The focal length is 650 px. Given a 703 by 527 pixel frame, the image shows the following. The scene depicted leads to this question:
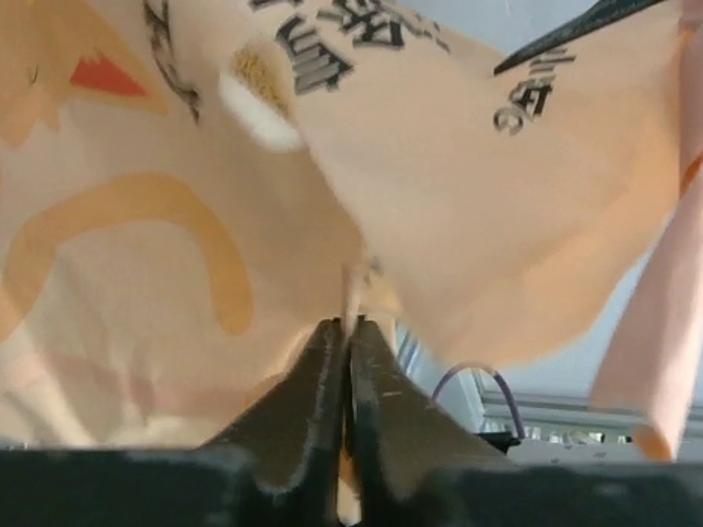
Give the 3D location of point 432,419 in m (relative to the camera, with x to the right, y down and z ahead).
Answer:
(0.011, 0.022, 0.091)

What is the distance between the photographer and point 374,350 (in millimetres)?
121

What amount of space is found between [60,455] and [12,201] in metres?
0.173

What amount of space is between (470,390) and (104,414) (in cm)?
68.4

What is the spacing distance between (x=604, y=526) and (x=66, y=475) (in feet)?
0.089

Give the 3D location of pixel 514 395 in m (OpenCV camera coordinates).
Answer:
(0.217, 0.176, 0.870)

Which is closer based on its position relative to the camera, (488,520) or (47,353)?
(488,520)

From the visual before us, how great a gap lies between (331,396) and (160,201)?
101 millimetres

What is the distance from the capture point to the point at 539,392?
851mm

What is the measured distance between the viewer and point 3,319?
7.53 inches

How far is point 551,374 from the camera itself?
82.3 cm

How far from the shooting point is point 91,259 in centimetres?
18.9

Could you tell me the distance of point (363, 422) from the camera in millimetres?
88

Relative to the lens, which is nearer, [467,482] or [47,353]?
[467,482]

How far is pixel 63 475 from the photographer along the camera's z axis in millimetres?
34

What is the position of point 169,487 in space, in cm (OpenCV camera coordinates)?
(-0.9, 1.1, 3.3)

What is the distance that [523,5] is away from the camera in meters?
0.535

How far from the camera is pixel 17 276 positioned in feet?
0.621

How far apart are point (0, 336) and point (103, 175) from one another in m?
0.058
